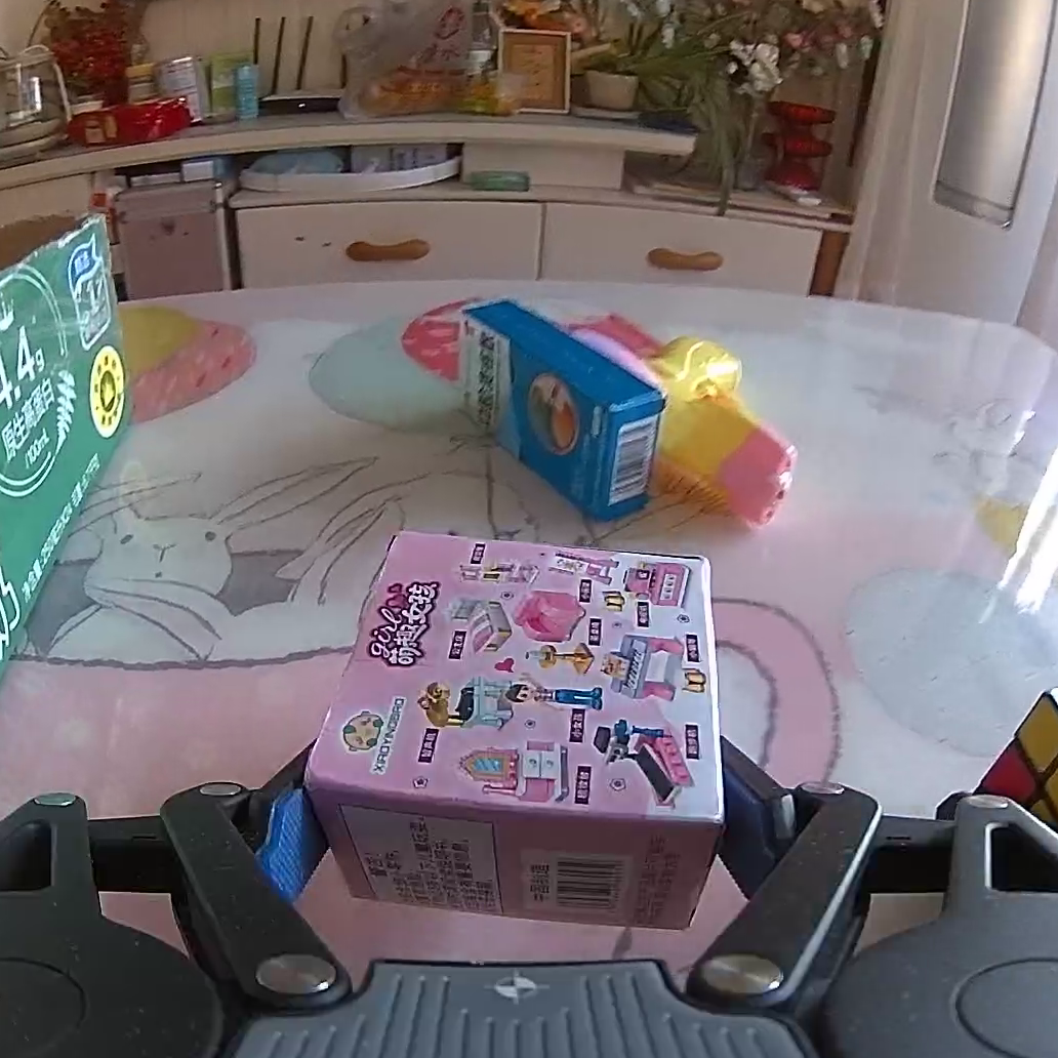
Question: Please work out how wide the pink toy box is.
Answer: Around 61 mm, I'd say.

